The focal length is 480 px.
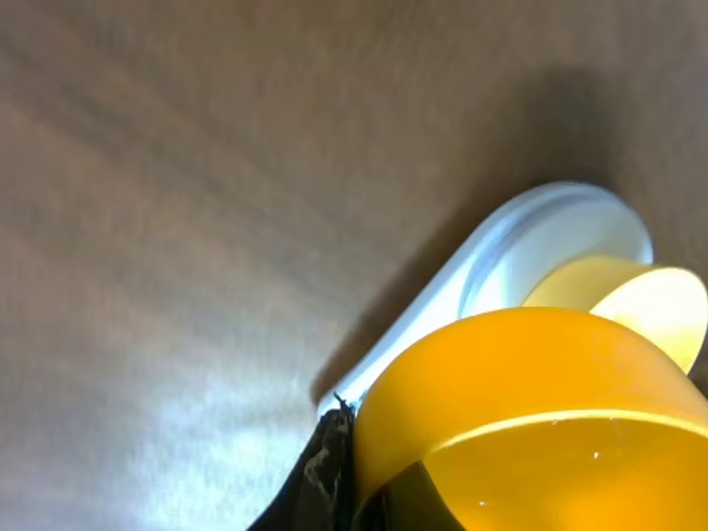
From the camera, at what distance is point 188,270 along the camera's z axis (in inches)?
9.20

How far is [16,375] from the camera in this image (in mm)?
224

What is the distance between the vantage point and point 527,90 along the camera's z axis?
26.3 centimetres

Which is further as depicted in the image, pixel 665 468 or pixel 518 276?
pixel 518 276

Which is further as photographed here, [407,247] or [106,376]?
[407,247]

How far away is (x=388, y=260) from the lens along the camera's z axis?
0.895ft

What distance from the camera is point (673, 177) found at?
13.14 inches

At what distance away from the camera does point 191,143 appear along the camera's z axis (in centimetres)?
21.2

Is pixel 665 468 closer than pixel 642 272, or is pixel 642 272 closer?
pixel 665 468

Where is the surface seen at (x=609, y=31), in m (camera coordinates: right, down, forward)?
(0.147, -0.134, 0.268)

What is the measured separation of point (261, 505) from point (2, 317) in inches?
7.49

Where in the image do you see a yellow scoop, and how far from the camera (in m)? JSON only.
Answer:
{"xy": [547, 398], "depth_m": 0.072}

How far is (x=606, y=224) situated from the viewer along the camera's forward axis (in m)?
0.271

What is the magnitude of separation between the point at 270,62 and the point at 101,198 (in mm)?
94

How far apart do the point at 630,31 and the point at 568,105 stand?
0.183ft

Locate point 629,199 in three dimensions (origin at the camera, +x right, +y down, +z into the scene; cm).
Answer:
(19.2, -4.6, 32.5)

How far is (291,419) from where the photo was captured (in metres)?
0.292

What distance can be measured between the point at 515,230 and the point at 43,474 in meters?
0.278
